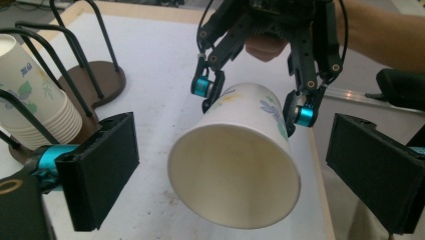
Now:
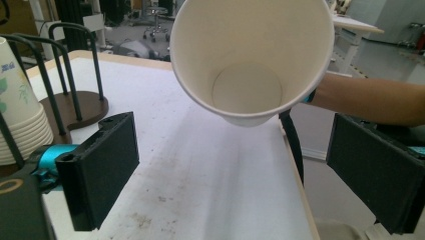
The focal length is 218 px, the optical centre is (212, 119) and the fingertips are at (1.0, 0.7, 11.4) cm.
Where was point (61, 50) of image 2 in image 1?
[67, 33]
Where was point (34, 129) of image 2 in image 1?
[65, 119]
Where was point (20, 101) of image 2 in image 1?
[46, 98]
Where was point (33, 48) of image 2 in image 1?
[42, 42]
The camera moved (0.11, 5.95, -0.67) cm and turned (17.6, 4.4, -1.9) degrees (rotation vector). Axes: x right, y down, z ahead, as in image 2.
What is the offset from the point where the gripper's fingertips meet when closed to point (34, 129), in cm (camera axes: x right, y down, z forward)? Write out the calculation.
Same point in image 1: (65, 119)
Lens distortion: small
With the camera's turn undone = (65, 119) rotated by (-17.6, -4.4, 1.9) degrees = (30, 184)
Parallax in y = 184 - 129 = 55 px
Pixels from centre = 184 - 119 = 65 px
Depth = (focal length · move down - pixels from centre · move ahead) / parallax = (218 · 5.95 - 65 · (-0.67)) / 55 = (1297.1 - (-43.55)) / 55 = 1340.65 / 55 = 24.4 cm
Right of the camera ≈ -20.2 cm
Down from the camera ≈ 1.1 cm
From the fingertips = (right, down, depth) - fingertips = (-20.2, 1.1, 24.4) - (1.0, 0.7, 11.4) = (-21.2, 0.4, 13.0) cm
Between the fingers? no
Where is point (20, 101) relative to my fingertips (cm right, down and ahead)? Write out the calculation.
Same point in image 1: (46, 98)
Lens distortion: small
With the camera's turn undone = (46, 98) rotated by (-17.6, -4.4, 1.9) degrees = (15, 160)
Parallax in y = 160 - 101 = 59 px
Pixels from centre = 160 - 119 = 41 px
Depth = (focal length · move down - pixels from centre · move ahead) / parallax = (218 · 5.95 - 41 · (-0.67)) / 59 = (1297.1 - (-27.47)) / 59 = 1324.57 / 59 = 22.5 cm
Right of the camera ≈ -20.0 cm
Down from the camera ≈ -1.9 cm
From the fingertips = (right, down, depth) - fingertips = (-20.0, -1.9, 22.5) - (1.0, 0.7, 11.4) = (-21.0, -2.6, 11.1) cm
Between the fingers? no
